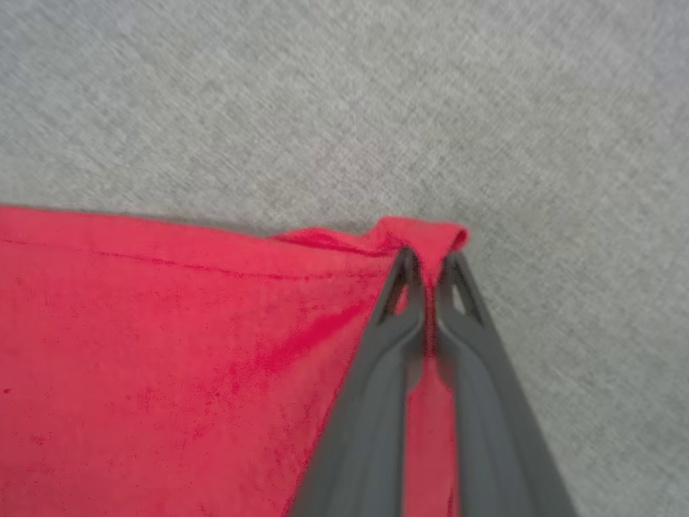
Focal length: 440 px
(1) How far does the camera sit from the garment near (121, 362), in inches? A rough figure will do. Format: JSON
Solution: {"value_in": 5}
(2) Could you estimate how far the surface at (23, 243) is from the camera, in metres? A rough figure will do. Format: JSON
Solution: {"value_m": 0.14}
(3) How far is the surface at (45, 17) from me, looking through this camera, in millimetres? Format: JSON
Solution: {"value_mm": 134}
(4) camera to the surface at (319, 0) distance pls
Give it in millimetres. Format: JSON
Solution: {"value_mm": 126}
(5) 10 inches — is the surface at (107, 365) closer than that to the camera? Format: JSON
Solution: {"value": true}
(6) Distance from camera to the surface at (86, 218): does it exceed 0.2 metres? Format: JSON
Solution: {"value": false}
